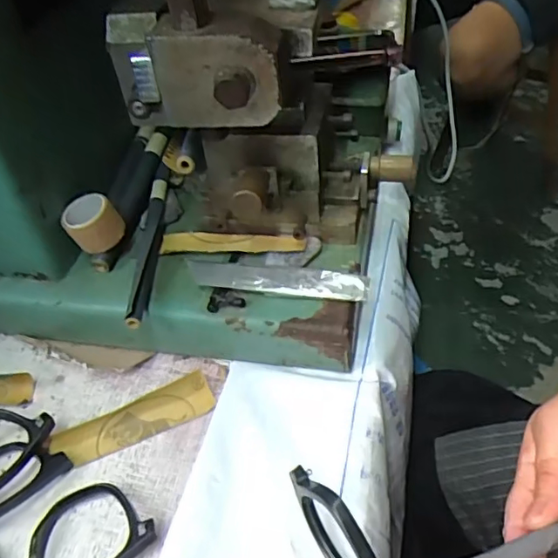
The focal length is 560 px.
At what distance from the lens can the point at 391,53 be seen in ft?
1.530

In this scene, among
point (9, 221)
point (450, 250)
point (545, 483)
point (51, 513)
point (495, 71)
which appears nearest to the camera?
point (545, 483)

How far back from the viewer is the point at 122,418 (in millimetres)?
336

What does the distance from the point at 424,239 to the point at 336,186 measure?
1217mm

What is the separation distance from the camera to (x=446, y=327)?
1299 mm

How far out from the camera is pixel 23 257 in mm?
360

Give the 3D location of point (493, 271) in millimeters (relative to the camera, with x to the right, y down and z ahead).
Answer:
(549, -19, 1439)

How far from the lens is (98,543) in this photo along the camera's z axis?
291mm

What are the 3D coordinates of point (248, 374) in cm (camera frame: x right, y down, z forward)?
(-1.9, 6.0, 35.2)

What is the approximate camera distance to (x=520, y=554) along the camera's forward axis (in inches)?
10.00

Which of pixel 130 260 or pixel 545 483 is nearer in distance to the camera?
pixel 545 483

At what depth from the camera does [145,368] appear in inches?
14.57

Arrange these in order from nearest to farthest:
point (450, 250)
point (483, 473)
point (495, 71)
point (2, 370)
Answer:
point (2, 370)
point (483, 473)
point (495, 71)
point (450, 250)

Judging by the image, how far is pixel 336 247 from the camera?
37.3 cm

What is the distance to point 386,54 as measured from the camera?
46.7 cm

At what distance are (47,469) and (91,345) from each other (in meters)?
0.093

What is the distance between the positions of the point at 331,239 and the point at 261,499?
170mm

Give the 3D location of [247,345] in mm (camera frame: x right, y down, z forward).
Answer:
(-20, 41, 347)

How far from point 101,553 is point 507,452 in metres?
0.336

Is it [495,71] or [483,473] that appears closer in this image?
[483,473]

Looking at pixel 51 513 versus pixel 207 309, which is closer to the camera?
pixel 51 513

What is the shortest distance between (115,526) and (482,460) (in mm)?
318
